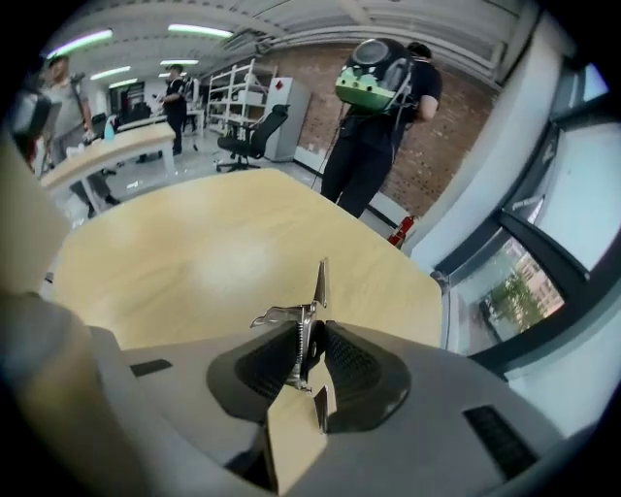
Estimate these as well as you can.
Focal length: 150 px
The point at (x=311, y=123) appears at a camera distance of 230cm.
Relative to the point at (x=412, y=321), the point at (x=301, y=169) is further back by 252cm.
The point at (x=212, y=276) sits 17cm from the camera.
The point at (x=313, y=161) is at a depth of 268cm.
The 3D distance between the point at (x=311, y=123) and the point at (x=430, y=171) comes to 222cm.
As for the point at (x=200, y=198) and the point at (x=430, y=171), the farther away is the point at (x=430, y=171).
